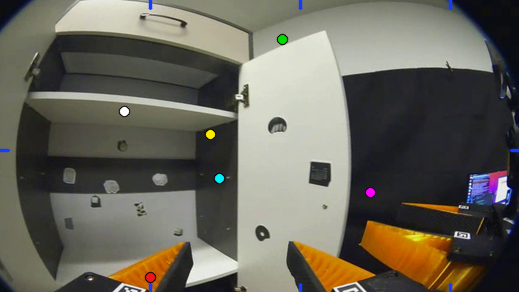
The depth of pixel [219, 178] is 525 mm.
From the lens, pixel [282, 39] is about 1825 mm away.
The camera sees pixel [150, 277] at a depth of 69 mm.
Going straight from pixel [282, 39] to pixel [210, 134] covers 1846 mm.
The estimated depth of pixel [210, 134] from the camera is 580 mm.
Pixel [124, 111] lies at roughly 350 mm from the camera.
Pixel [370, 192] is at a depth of 1090 mm.
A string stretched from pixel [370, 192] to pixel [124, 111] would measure 1343 mm.
